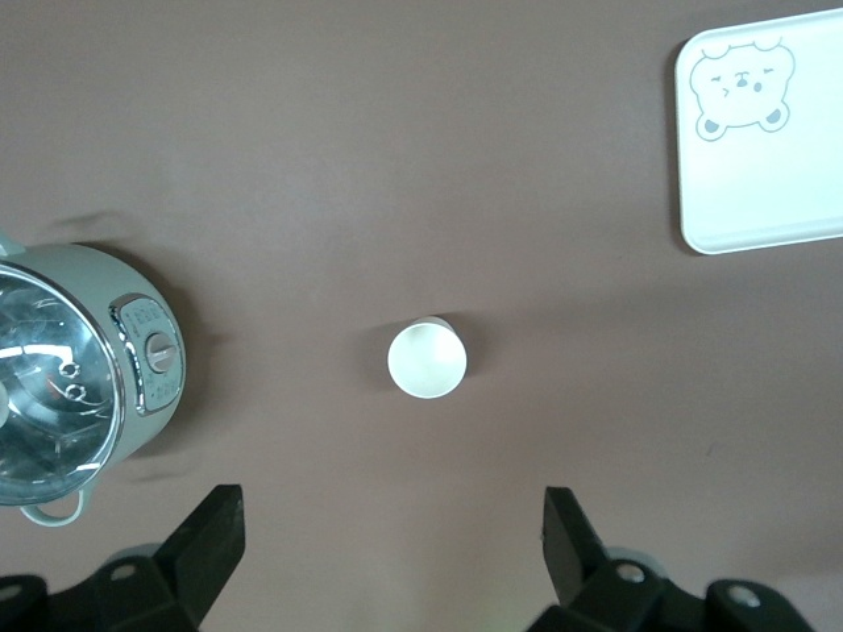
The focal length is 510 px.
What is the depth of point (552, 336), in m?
0.577
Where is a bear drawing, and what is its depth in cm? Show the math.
Location: (739, 86)
Edge pixels: (698, 97), (786, 84)
Span in pixels = sqrt((786 - 698)^2 + (97 - 84)^2) = 89 px
Physical span ≈ 8.8 cm
Distance = focal length * physical span / span in pixels = 510 * 8.8 / 89 = 50.4 cm
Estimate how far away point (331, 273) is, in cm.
57.0
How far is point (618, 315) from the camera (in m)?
0.569
